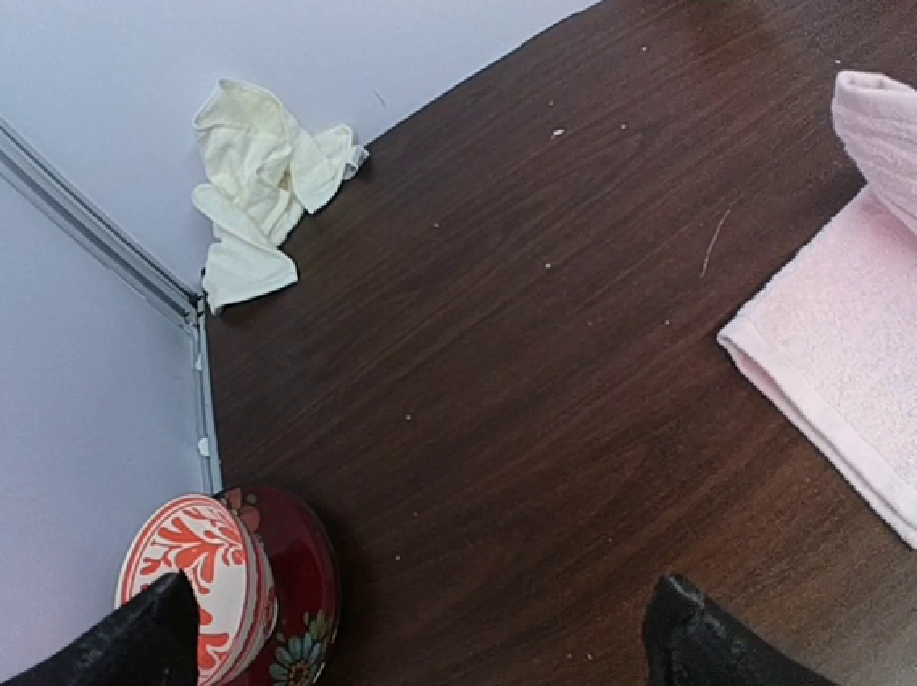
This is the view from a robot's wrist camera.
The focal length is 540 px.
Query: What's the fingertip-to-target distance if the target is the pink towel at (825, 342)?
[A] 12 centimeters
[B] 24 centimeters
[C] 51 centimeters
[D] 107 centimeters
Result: B
